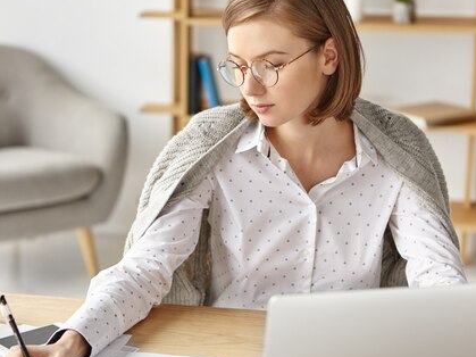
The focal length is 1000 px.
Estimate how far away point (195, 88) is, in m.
3.79
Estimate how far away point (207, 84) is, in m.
3.76
